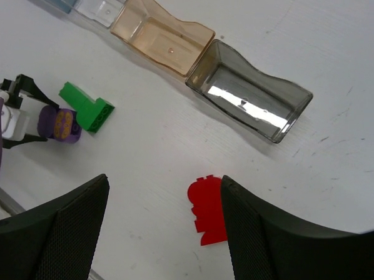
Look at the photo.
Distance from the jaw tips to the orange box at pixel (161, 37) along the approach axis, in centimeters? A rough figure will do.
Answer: About 37 centimeters
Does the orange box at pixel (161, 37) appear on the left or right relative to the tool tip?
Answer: Left
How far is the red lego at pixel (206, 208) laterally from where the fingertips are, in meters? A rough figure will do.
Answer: 0.06 meters to the right
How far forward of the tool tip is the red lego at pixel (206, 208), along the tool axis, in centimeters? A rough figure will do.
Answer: About 9 centimeters
